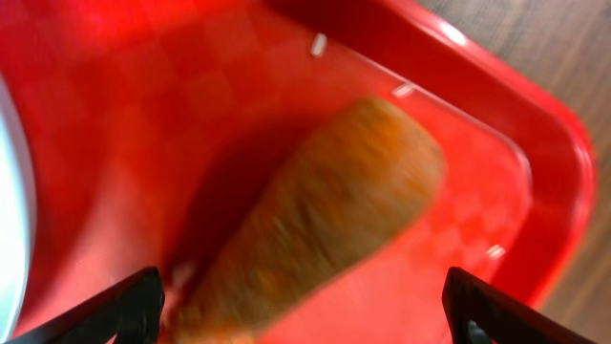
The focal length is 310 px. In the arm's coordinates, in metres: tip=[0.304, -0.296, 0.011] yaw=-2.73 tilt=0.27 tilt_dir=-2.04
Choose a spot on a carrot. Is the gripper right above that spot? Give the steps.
Carrot: at (350, 189)
Spot straight below the gripper: (302, 282)
Offset right in the image ≈ 0.007 m
Offset up in the image ≈ 0.036 m
Image right, in the arm's axes = (cos(yaw), sin(yaw)) = (cos(-2.73), sin(-2.73)) = (-0.916, -0.400)
Image up, in the arm's axes = (-sin(yaw), cos(yaw)) = (0.400, -0.916)
Move = offset right × image right + offset up × image up = 0.007 × (-0.916, -0.400) + 0.036 × (0.400, -0.916) = (0.008, -0.036) m
Target = tip + move = (0.304, -0.296) + (0.008, -0.036) = (0.312, -0.332) m
Distance to move = √(0.008² + (-0.036)²) = 0.037 m
Lined up (within 0.02 m)? 0.037 ≥ 0.02, so no
